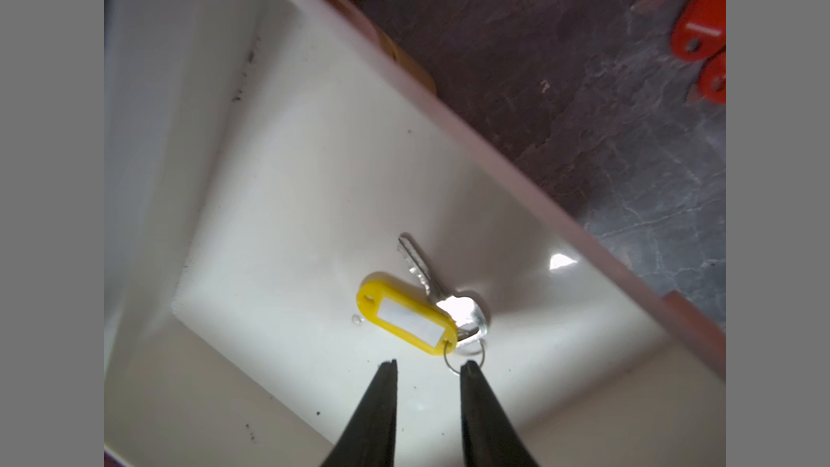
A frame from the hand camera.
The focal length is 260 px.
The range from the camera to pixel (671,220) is 140 millimetres.
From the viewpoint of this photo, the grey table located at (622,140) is 137 millimetres away.
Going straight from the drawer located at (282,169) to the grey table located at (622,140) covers 173 millimetres.
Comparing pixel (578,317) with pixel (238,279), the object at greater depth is pixel (238,279).
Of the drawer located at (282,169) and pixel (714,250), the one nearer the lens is the drawer located at (282,169).
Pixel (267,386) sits 170 millimetres from the camera.
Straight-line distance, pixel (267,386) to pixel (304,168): 137 millimetres.
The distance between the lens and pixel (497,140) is 158 millimetres.
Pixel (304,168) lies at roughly 110 millimetres from the camera.
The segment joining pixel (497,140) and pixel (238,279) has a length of 163 millimetres.
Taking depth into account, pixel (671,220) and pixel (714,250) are 27 millimetres apart.
